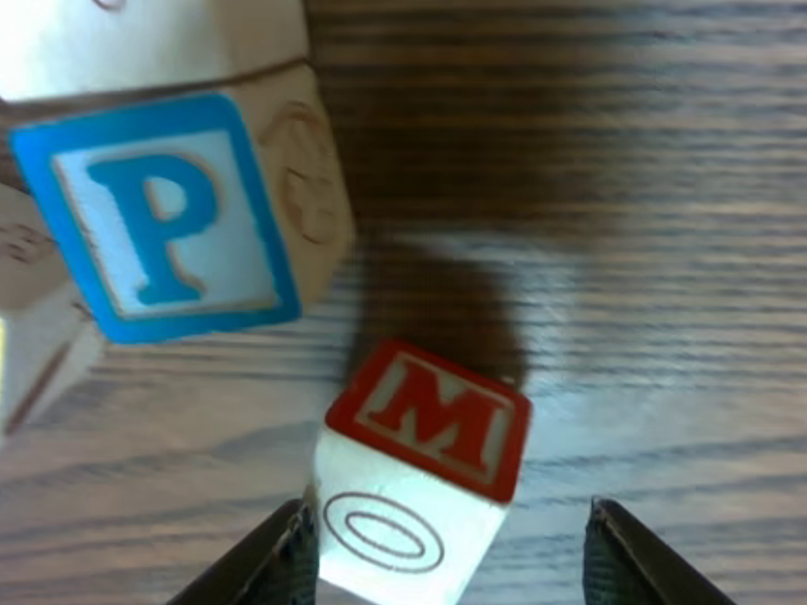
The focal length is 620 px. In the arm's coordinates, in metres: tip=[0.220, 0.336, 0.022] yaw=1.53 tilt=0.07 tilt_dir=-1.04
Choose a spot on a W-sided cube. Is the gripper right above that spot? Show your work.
W-sided cube: at (422, 439)
Where the gripper would land: (446, 532)
Offset right in the image ≈ -0.004 m
Offset up in the image ≈ 0.015 m
Image right, in the arm's axes = (cos(yaw), sin(yaw)) = (cos(1.53), sin(1.53)) = (0.041, 0.999)
Image up, in the arm's axes = (-sin(yaw), cos(yaw)) = (-0.999, 0.041)
Move = offset right · image right + offset up · image up = -0.004 · (0.041, 0.999) + 0.015 · (-0.999, 0.041) = (-0.015, -0.003) m
New position = tip + move = (0.220, 0.336) + (-0.015, -0.003) = (0.205, 0.333) m
Distance to move = √((-0.015)² + (-0.003)²) = 0.015 m
Lined up (within 0.02 m)? 0.015 < 0.02, so yes
